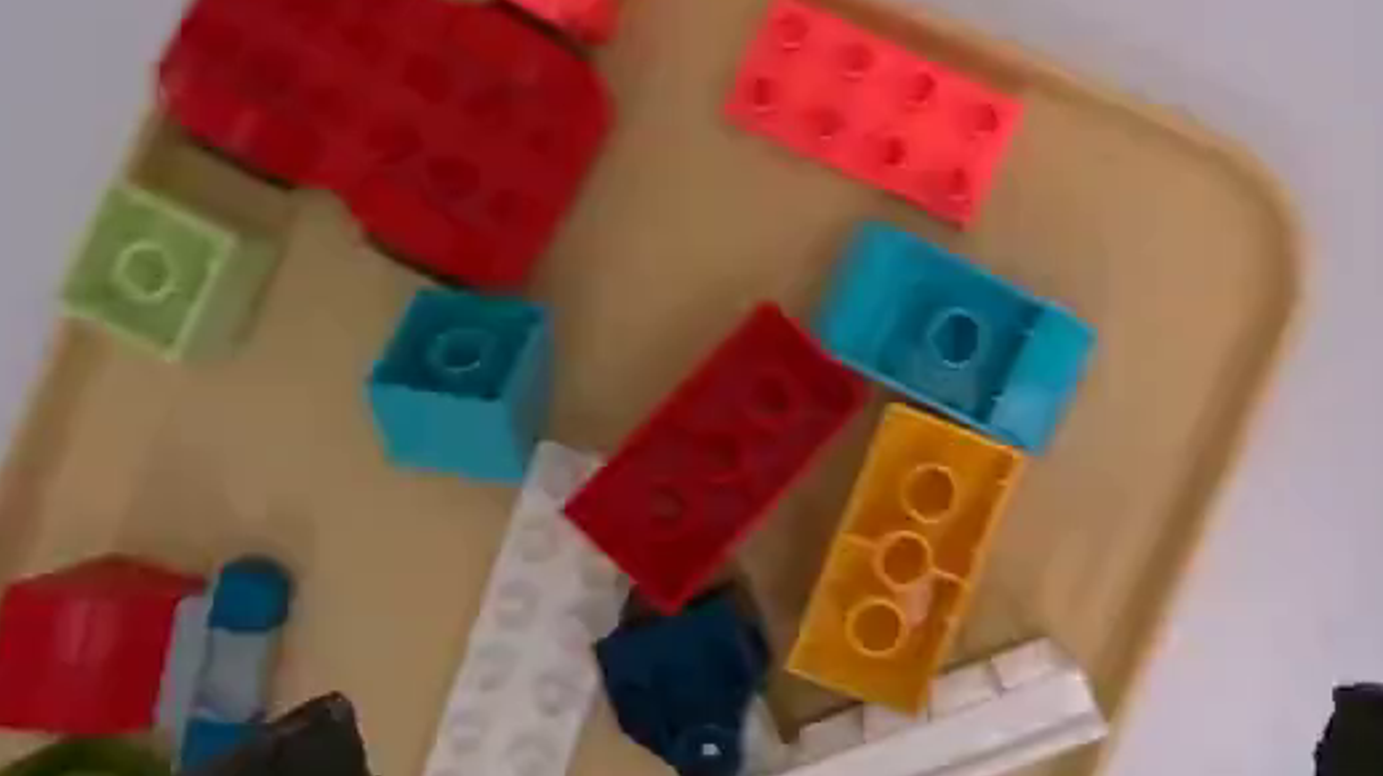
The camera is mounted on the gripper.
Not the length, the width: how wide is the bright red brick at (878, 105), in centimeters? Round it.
3 centimeters.
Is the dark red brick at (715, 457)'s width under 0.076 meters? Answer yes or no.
Yes.
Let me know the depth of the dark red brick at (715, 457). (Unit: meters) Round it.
0.23 meters.
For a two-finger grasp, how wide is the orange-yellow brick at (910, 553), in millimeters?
33 millimeters.
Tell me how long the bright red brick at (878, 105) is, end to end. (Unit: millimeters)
65 millimeters.
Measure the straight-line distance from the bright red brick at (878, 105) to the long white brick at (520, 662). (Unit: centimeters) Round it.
16 centimeters.
